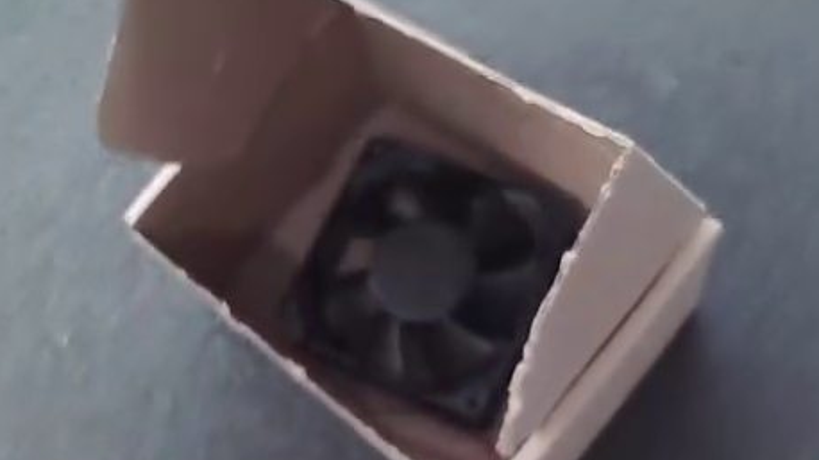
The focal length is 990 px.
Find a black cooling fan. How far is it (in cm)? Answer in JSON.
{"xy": [424, 278], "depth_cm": 39.0}
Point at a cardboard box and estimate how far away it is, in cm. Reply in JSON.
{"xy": [254, 72], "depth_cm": 36.0}
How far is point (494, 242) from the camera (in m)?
0.397
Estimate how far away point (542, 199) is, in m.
0.403
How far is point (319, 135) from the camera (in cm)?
42.6
